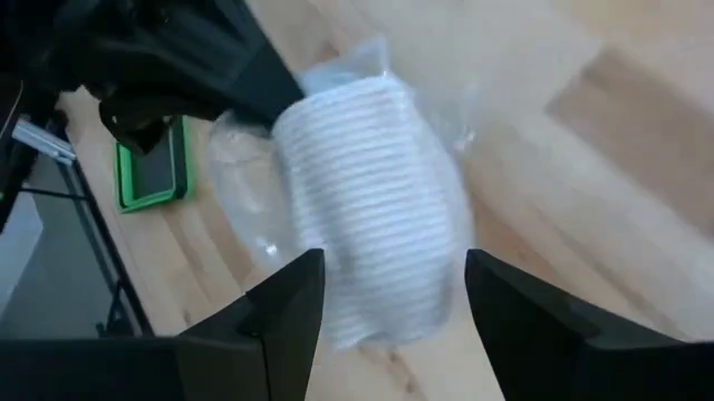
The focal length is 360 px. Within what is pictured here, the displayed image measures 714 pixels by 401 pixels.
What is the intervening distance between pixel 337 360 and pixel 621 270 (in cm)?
19.2

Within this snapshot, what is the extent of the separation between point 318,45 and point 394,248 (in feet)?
0.708

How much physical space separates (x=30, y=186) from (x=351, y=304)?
0.709 metres

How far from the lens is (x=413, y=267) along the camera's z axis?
4.71 inches

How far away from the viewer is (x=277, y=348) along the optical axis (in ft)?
0.214

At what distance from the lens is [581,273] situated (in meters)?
0.189

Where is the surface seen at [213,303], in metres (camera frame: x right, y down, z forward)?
(-0.140, 0.096, 0.338)

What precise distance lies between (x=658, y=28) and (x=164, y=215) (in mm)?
422

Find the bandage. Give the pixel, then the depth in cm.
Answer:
(368,224), 11.9 cm

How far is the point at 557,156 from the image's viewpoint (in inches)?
7.71

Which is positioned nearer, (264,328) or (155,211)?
(264,328)

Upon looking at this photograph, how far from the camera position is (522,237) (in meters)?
0.204

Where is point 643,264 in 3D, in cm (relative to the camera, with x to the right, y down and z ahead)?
(13.9, 3.1, 17.6)

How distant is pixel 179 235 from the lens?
0.366 metres

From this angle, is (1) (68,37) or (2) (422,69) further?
(2) (422,69)

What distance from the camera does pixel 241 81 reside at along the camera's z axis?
130 millimetres

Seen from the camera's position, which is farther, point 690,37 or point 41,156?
point 41,156

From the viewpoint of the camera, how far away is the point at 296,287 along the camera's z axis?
3.06 inches
